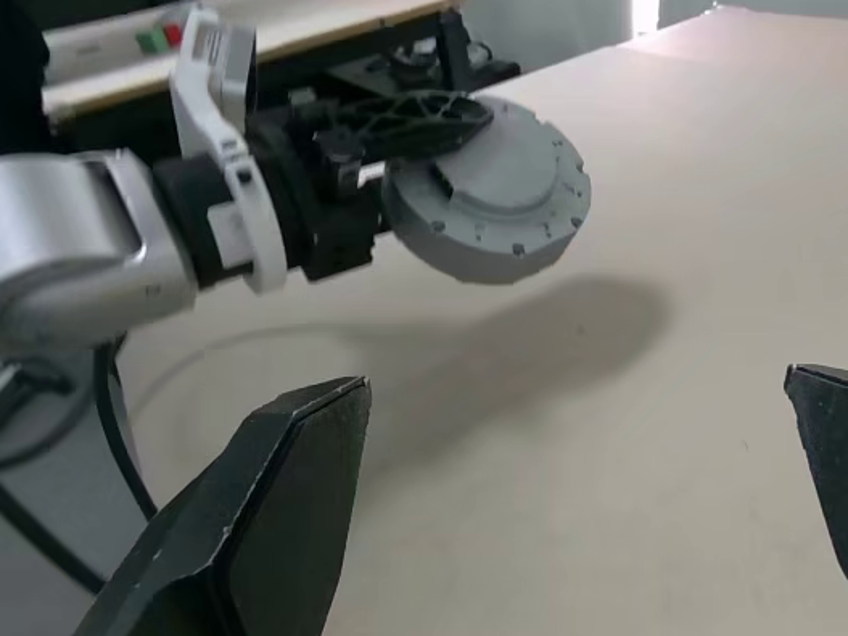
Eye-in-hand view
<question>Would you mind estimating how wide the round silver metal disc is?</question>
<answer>Roughly 60 mm.</answer>
